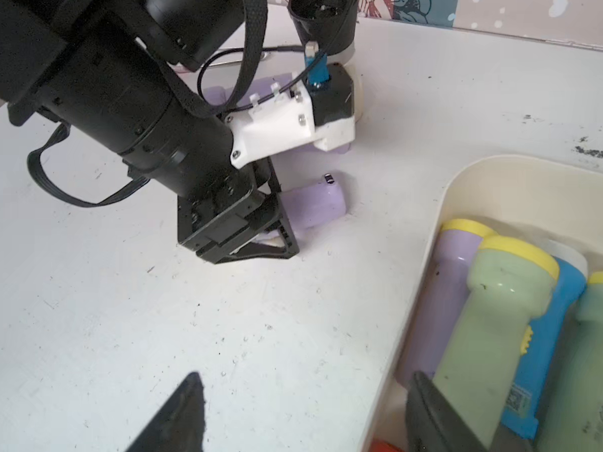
How far away along the pointing direction is the cream storage box near (504, 178) from the gripper fingertips? Answer: 6.7 inches
If the gripper were to line up with the cream storage box near (504, 178), would it shift left or right? Answer: Right
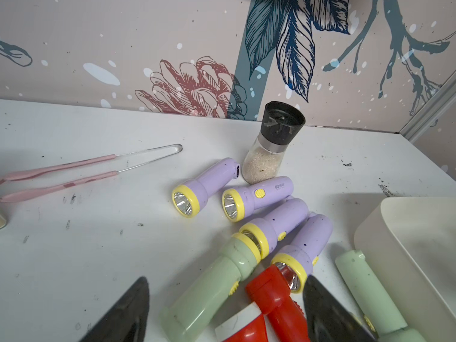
How far away along the pointing direction is the pale green flashlight near (212, 292) from the gripper fingertips? Answer: 2.7 inches
If the gripper were to line up with the pale green flashlight near (212, 292), would it shift left or right? Answer: Left
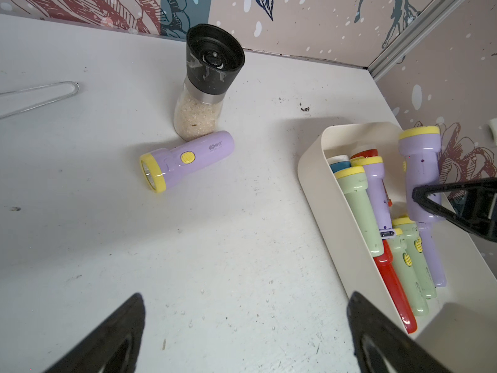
How far away along the pointing direction is the grinder near (206, 81) from the gripper fingertips? Answer: 6.9 inches
If the gripper were to line up with the grinder near (206, 81), would it shift left or right? Answer: Left
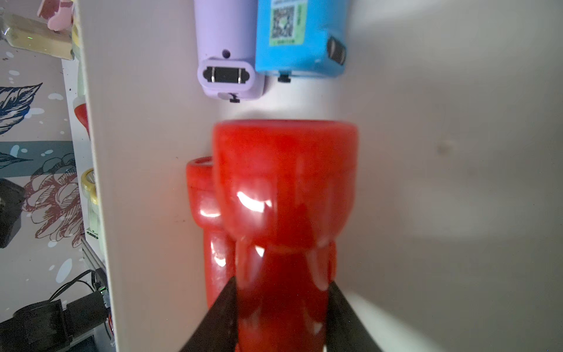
How far away along the pointing direction is the blue flashlight near (298, 36) from the gripper fingertips? Answer: 0.9 inches
If the gripper were to line up with the lilac flashlight near (226, 45), would it shift left or right? Answer: Left
